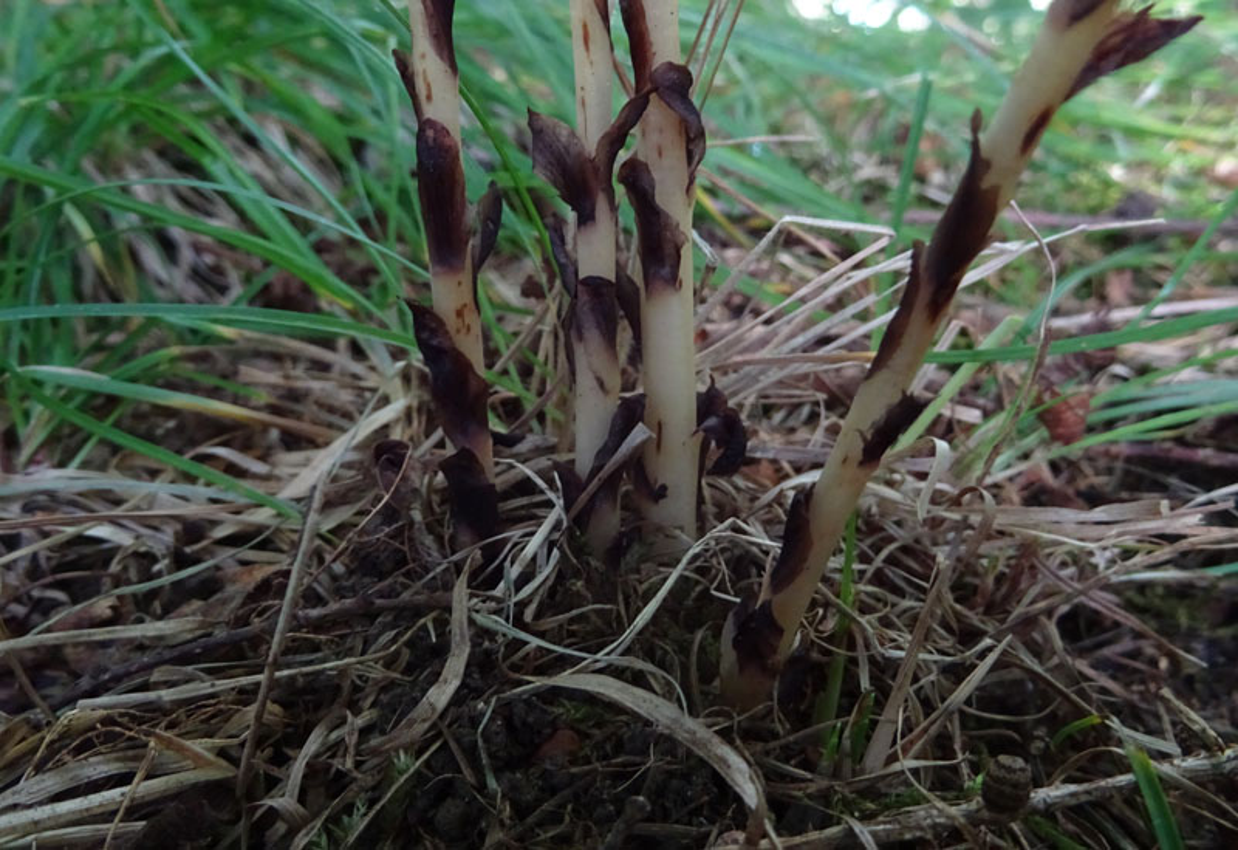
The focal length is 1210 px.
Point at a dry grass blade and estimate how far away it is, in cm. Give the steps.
Location: (675, 730)
Edges: (551, 677), (763, 791)
Size in pixels = sqrt((763 - 551)^2 + (791 - 677)^2) = 241 px
True size ≈ 3.2 cm
Distance = focal length * true size / size in pixels = 1210 * 3.2 / 241 = 16.1 cm
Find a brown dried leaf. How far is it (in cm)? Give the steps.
Location: (1130, 44)
Edges: (1067, 95), (1201, 16)
Size in pixels = sqrt((1201 - 1067)^2 + (95 - 16)^2) = 156 px
True size ≈ 1.6 cm
Distance = focal length * true size / size in pixels = 1210 * 1.6 / 156 = 12.4 cm
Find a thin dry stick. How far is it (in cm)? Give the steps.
Location: (280, 634)
Edges: (237, 795), (327, 476)
Size in pixels = sqrt((327 - 237)^2 + (795 - 476)^2) = 331 px
True size ≈ 4.7 cm
Distance = focal length * true size / size in pixels = 1210 * 4.7 / 331 = 17.2 cm
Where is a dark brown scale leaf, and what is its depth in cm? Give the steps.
Location: (960, 229)
Edges: (932, 321), (978, 110)
Size in pixels = sqrt((978 - 932)^2 + (321 - 110)^2) = 216 px
True size ≈ 2.4 cm
Distance = focal length * true size / size in pixels = 1210 * 2.4 / 216 = 13.4 cm
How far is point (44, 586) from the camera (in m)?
0.208
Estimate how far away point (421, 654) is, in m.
0.179
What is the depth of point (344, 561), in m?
0.201
